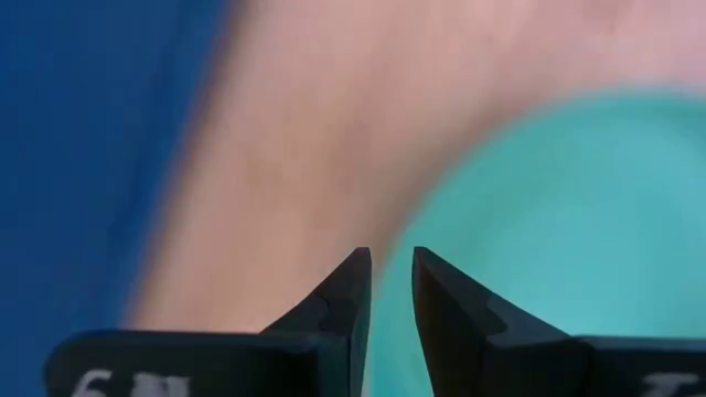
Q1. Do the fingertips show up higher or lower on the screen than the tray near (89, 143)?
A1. lower

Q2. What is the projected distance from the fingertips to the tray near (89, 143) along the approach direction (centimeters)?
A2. about 6.9 centimetres

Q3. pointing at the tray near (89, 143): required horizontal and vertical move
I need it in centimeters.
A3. left 13.6 centimetres; up 2.5 centimetres

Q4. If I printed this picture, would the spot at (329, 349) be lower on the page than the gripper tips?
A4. yes

